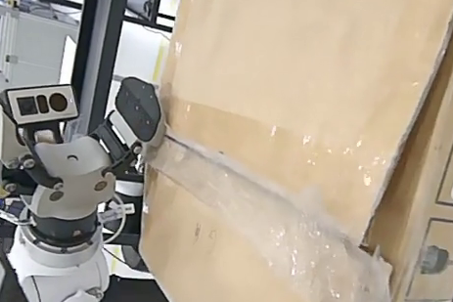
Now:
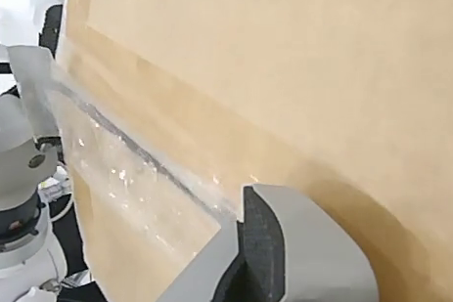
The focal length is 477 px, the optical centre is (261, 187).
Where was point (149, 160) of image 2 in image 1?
[183, 153]
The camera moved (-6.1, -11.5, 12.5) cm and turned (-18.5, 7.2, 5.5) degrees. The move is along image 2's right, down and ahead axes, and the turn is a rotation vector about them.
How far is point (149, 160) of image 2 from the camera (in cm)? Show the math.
Same point in image 1: (183, 153)
Lens distortion: small
Corrected for the turn = (183, 153) rotated by (18.5, -7.2, -5.5) degrees = (99, -3)
Shift in y = -3 − 160 = -163 px
Pixels from centre = -3 − 187 = -190 px
Depth = (focal length × move down − pixels from centre × move ahead) ÷ shift = (477 × (-11.5) − (-190) × 12.5) ÷ (-163) = (-5485.5 − (-2375)) ÷ (-163) = -3110.5 ÷ (-163) = 19.1 cm
